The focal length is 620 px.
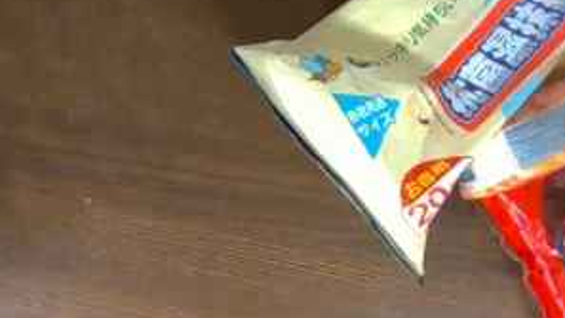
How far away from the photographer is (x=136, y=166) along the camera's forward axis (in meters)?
0.331

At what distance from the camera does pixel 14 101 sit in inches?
12.99

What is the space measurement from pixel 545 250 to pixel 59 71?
0.266 meters

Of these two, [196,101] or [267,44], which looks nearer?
[267,44]

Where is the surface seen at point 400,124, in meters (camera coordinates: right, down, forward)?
(0.051, -0.015, 0.273)

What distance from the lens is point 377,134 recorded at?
27.0 cm

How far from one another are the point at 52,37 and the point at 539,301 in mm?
289

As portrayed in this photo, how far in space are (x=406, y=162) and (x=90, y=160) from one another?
0.554 ft

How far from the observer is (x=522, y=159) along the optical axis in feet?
0.874

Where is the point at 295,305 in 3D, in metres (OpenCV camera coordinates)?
(0.007, 0.080, 0.333)

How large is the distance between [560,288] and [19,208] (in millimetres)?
283

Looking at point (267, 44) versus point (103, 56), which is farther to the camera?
point (103, 56)

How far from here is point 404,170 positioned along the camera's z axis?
0.267m

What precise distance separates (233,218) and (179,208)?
0.029m

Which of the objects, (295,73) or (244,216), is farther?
(244,216)

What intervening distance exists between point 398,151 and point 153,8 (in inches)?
6.08

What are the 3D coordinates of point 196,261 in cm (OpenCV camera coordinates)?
(-4.7, 5.6, 33.2)

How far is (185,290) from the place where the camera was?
33.2cm

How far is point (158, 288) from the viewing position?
33.1 centimetres

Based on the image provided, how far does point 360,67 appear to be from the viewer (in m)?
0.285

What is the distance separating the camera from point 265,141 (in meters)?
0.332
